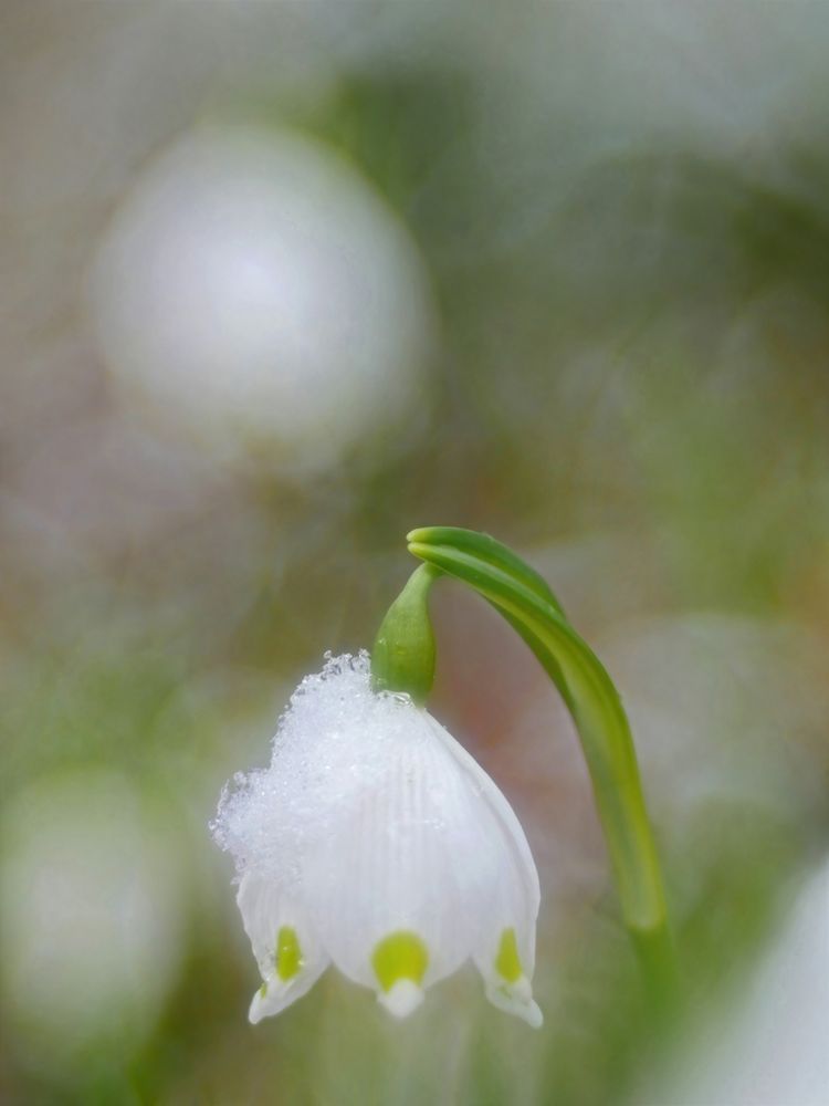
[request] What's the camera's distance to the white flower near <379, 855>? A rough figure will do.
[reply] 120 mm.
[request] What's the range from the camera to the green stem near <588, 722>? A rough figure will do.
[reply] 128 mm.
[request] Is it more than 70 mm from the camera to the white petal near <421, 859>? Reply YES or NO.
[reply] YES.
[request] distance camera the green bud sheath near <407, 640>
A rough figure will do.
[reply] 126 mm.
